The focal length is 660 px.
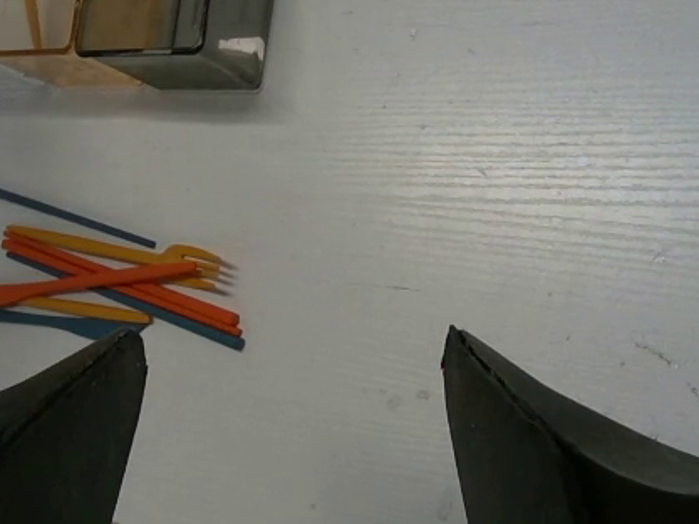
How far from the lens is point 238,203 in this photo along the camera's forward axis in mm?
361

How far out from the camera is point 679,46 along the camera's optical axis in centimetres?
28.8

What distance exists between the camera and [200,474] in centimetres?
35.3

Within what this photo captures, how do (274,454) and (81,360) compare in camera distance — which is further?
(274,454)

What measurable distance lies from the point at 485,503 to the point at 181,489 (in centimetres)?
28.3

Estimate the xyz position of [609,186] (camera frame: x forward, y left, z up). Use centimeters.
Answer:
(29.2, -11.3, 3.3)

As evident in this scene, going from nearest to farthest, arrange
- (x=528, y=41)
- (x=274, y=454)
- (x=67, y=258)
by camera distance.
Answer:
(x=528, y=41) < (x=274, y=454) < (x=67, y=258)

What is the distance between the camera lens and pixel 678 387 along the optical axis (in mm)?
275

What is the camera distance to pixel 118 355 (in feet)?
0.41

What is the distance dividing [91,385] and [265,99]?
273 millimetres

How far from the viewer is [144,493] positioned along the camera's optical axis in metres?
0.36

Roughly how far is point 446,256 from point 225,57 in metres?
0.15

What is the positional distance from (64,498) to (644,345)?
0.813ft

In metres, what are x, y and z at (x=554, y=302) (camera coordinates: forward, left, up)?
(0.296, -0.091, -0.018)

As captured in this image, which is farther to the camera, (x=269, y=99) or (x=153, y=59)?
(x=269, y=99)

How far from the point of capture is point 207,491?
351mm

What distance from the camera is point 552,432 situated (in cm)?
8.8

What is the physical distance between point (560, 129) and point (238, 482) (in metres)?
0.24

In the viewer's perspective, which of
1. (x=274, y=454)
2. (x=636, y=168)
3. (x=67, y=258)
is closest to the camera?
(x=636, y=168)

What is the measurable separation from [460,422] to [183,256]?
0.878 feet

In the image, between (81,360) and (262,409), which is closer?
(81,360)

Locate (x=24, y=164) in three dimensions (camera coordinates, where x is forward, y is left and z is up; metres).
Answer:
(0.425, 0.215, 0.064)

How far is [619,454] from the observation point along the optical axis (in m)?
0.08
